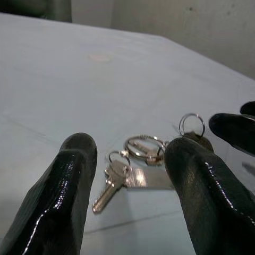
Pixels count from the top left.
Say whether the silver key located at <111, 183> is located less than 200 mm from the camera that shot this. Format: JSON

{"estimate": true}

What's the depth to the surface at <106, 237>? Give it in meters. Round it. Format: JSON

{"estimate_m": 0.13}

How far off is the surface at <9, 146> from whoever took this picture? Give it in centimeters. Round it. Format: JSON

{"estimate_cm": 18}

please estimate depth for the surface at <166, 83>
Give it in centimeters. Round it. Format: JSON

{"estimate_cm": 39}

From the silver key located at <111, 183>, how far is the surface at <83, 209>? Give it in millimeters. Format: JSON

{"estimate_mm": 90}

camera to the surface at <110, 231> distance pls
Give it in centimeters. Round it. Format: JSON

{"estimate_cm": 13}

